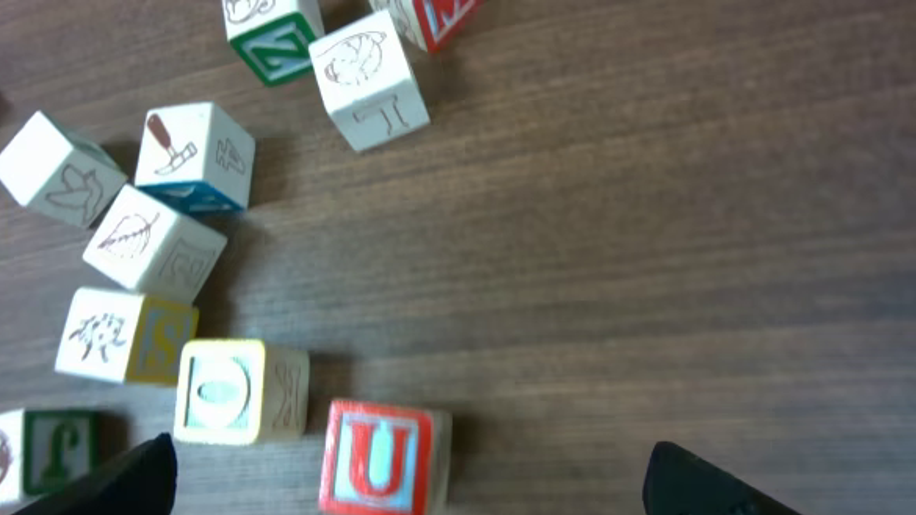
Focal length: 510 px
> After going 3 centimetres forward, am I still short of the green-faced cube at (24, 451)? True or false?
true
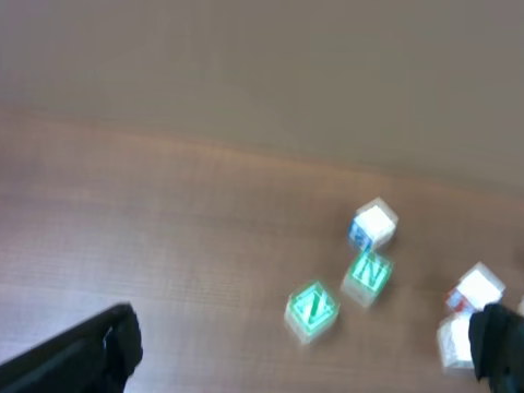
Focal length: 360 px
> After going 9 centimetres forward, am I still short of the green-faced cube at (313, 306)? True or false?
true
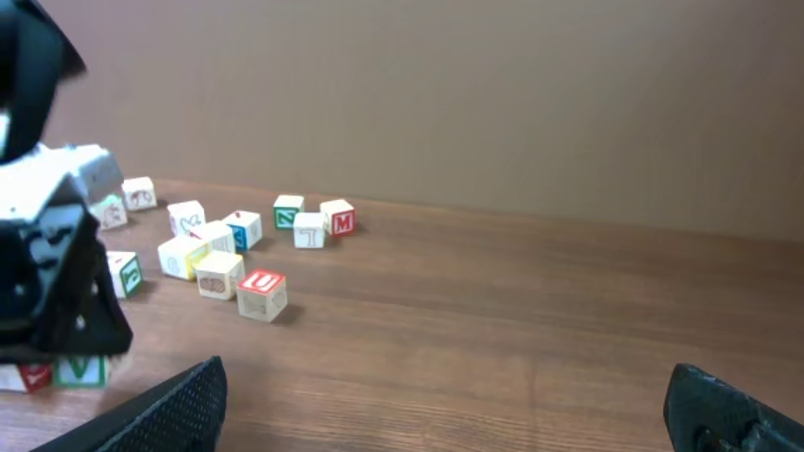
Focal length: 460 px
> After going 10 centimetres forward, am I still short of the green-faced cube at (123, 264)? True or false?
true
